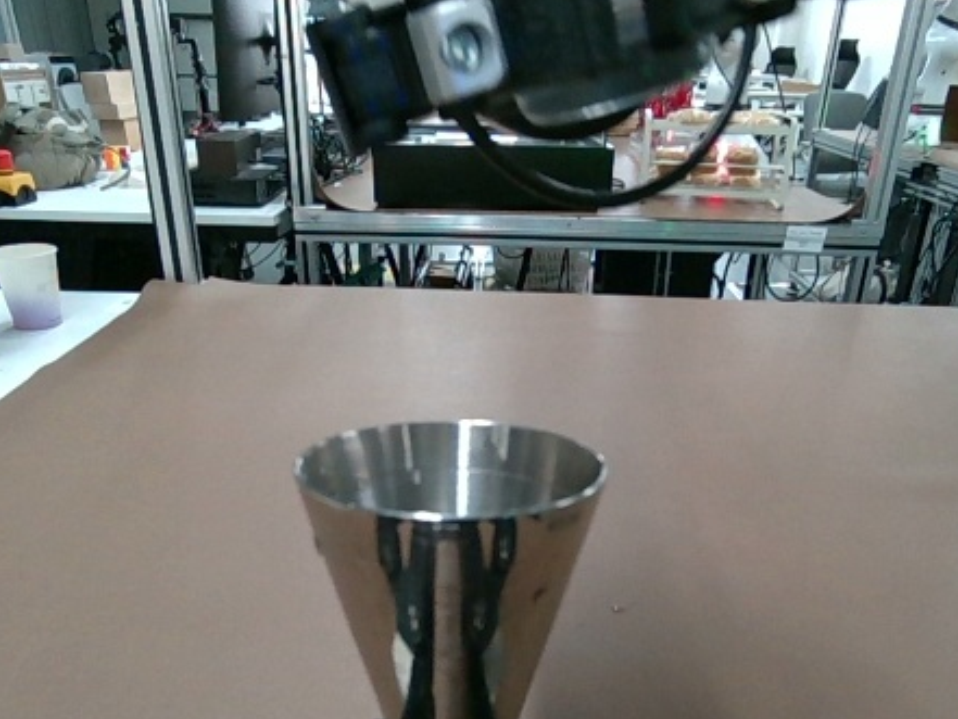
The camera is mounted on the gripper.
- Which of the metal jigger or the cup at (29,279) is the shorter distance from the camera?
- The metal jigger
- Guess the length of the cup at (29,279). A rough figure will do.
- ~10 centimeters
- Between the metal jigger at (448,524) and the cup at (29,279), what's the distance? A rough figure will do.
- ~105 centimeters
